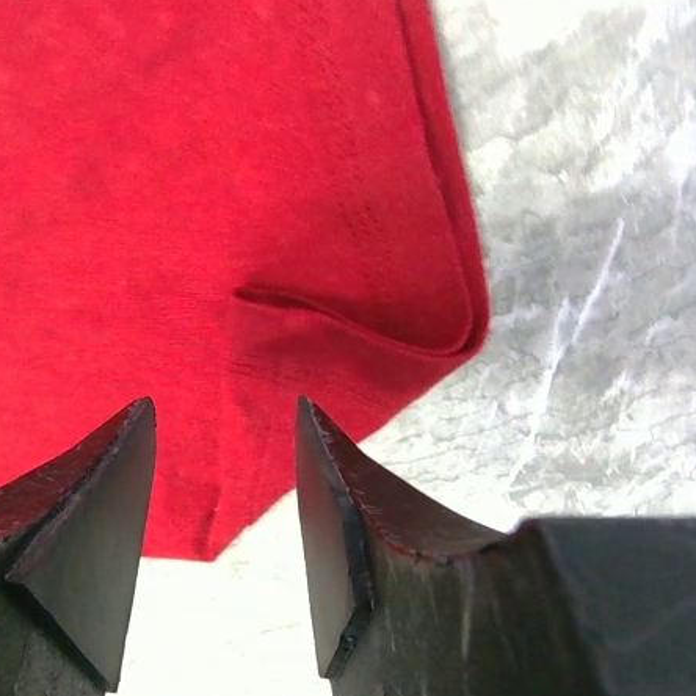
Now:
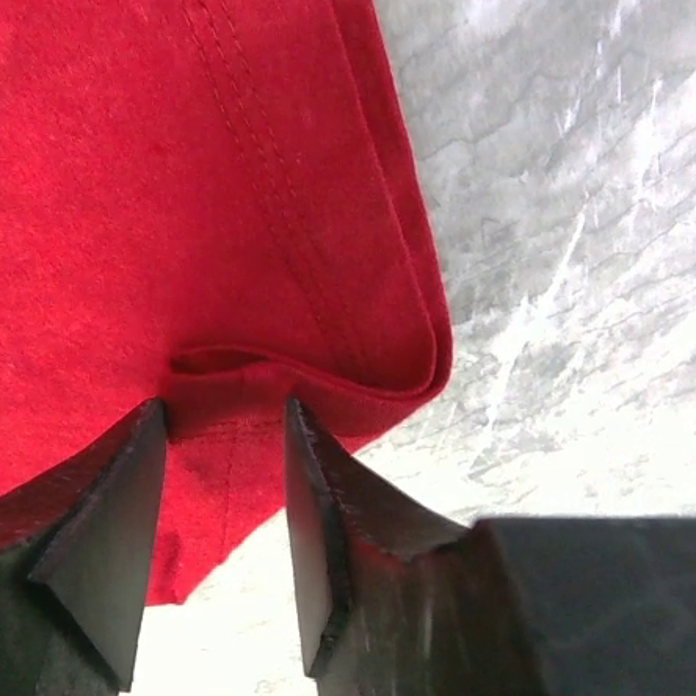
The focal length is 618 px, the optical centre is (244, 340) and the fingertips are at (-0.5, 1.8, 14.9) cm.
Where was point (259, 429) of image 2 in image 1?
[299, 375]
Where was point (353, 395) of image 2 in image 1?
[388, 349]
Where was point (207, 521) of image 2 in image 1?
[248, 464]
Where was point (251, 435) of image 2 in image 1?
[292, 380]
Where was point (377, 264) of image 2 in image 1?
[421, 231]
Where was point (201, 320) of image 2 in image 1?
[270, 264]
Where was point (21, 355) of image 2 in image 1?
[132, 274]
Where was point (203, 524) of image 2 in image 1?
[243, 466]
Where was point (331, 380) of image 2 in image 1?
[368, 333]
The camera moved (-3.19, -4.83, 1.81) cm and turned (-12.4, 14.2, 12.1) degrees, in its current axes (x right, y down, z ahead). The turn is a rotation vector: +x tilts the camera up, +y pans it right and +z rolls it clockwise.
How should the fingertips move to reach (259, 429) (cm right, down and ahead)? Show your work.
Match in image 1: (299, 375)
Lens distortion: small
Without the rotation = (299, 375) rotated by (12.4, -14.2, -12.1) degrees = (137, 244)
Disparity in y = 244 - 429 = -185 px
Pixels from centre = 244 - 340 = -96 px
Depth = (focal length * move down - pixels from centre * move ahead) / disparity = (618 * (-4.83) - (-96) * 1.81) / (-185) = (-2984.94 - (-173.76)) / (-185) = -2811.18 / (-185) = 15.2 cm
Right of the camera = (x - centre x) * depth / focal length = (259 - 244) * 15.2 / 618 = 0.4 cm
Down from the camera = (y - centre y) * depth / focal length = (429 - 340) * 15.2 / 618 = 2.2 cm
From the fingertips = (right, down, depth) - fingertips = (0.4, 2.2, 15.2) - (-0.5, 1.8, 14.9) = (0.9, 0.4, 0.3) cm
Between the fingers? yes
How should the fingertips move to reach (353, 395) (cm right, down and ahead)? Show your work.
Match in image 1: (388, 349)
Lens distortion: small
Without the rotation = (388, 349) rotated by (12.4, -14.2, -12.1) degrees = (219, 201)
Disparity in y = 201 - 395 = -194 px
Pixels from centre = 201 - 340 = -139 px
Depth = (focal length * move down - pixels from centre * move ahead) / disparity = (618 * (-4.83) - (-139) * 1.81) / (-194) = (-2984.94 - (-251.59)) / (-194) = -2733.35 / (-194) = 14.1 cm
Right of the camera = (x - centre x) * depth / focal length = (353 - 244) * 14.1 / 618 = 2.5 cm
Down from the camera = (y - centre y) * depth / focal length = (395 - 340) * 14.1 / 618 = 1.3 cm
From the fingertips = (right, down, depth) - fingertips = (2.5, 1.3, 14.1) - (-0.5, 1.8, 14.9) = (3.0, -0.5, -0.8) cm
Between the fingers? maybe
